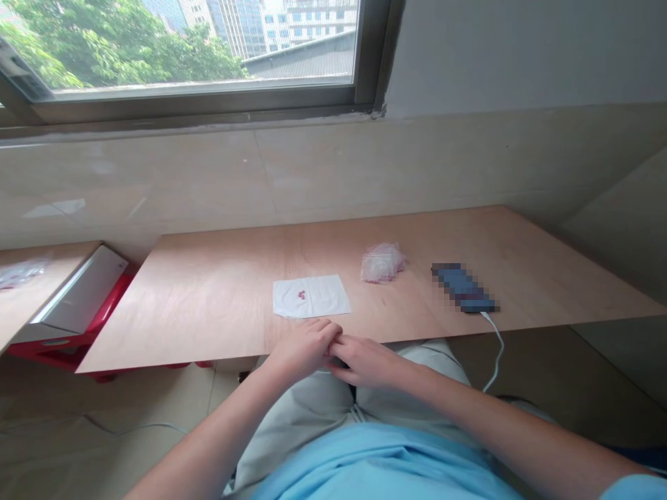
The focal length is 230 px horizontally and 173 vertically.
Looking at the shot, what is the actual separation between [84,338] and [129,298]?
313 mm

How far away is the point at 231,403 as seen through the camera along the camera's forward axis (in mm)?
284

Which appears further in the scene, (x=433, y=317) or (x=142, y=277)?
(x=142, y=277)

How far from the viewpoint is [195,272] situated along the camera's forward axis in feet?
1.939

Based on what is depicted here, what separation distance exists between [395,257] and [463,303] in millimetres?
197

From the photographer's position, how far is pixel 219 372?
0.913 metres

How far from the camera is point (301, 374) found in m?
0.326

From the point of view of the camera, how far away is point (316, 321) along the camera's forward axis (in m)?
0.398

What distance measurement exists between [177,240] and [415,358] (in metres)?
0.774

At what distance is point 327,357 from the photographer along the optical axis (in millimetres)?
370

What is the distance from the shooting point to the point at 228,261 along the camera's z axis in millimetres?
629

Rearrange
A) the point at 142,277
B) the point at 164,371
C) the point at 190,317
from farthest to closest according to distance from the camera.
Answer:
the point at 164,371
the point at 142,277
the point at 190,317

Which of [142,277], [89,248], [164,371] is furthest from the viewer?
[164,371]

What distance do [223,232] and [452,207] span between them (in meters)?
0.771

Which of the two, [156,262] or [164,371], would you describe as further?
[164,371]

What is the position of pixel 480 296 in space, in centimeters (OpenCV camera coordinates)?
(32.5, 13.8, 53.6)

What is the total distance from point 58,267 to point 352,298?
97.5cm

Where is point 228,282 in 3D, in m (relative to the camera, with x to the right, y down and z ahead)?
(-0.279, 0.113, 0.571)

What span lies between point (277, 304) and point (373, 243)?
0.356 meters

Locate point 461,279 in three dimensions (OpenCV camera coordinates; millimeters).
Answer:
(307, 95, 579)

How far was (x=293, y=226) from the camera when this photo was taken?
758 millimetres

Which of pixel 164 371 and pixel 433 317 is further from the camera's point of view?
pixel 164 371

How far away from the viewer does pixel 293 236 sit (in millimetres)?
716
